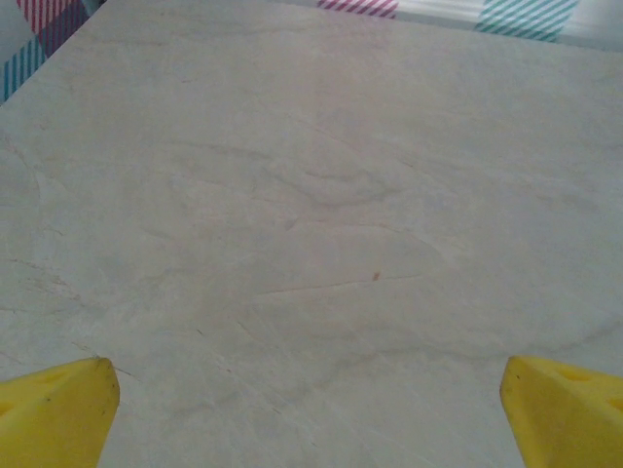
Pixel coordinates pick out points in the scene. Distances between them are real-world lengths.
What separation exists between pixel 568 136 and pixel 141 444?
0.37 meters

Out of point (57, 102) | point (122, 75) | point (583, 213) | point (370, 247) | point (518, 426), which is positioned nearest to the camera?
point (518, 426)

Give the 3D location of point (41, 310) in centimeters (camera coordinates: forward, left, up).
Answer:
(21.7, 15.1, -4.3)

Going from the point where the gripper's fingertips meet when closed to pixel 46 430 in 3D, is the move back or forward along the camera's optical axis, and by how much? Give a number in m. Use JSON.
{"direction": "back", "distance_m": 0.023}

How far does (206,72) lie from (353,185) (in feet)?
0.59

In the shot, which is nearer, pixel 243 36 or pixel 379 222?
pixel 379 222

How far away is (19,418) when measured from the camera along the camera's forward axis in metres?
0.07

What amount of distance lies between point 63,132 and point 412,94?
0.29 meters

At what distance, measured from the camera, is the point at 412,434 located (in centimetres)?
18.9

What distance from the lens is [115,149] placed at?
0.29 m

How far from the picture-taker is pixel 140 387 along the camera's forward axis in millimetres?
196

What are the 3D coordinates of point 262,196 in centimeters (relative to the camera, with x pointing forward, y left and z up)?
(26.8, 3.0, 2.7)

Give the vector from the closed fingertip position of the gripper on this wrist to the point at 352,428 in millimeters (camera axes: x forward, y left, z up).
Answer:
(97, -23, -61)

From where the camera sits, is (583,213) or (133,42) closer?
(583,213)

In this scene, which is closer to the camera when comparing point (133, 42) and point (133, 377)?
point (133, 377)

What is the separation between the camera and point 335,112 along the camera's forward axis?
0.32 meters

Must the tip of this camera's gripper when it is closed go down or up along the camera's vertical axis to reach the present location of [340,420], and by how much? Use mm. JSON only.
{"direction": "down", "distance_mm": 58}

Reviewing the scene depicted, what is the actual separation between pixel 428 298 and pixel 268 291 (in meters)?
0.10

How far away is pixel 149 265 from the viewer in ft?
0.77

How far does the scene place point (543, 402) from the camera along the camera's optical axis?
79 millimetres

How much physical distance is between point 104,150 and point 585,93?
420 mm

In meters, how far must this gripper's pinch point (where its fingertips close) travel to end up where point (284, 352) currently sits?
0.12

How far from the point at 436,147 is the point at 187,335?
228 mm

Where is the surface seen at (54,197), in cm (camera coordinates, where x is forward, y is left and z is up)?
(26.1, 17.3, 2.6)

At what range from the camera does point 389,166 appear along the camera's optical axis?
0.946ft

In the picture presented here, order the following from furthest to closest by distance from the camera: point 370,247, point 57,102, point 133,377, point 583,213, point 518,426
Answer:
1. point 57,102
2. point 583,213
3. point 370,247
4. point 133,377
5. point 518,426

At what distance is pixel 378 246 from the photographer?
0.25m
